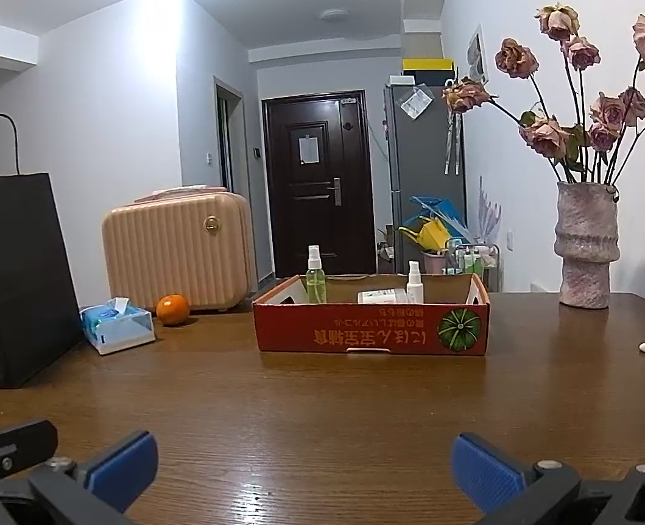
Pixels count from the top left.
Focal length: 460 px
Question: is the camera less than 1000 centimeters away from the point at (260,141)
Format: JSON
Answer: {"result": true}

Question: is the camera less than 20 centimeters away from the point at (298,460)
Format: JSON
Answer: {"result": false}

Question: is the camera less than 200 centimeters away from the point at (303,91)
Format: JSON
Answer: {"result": false}

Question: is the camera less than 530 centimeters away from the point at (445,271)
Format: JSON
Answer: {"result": true}

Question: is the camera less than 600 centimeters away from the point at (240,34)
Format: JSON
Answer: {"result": true}

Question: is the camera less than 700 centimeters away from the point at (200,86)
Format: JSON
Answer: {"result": true}

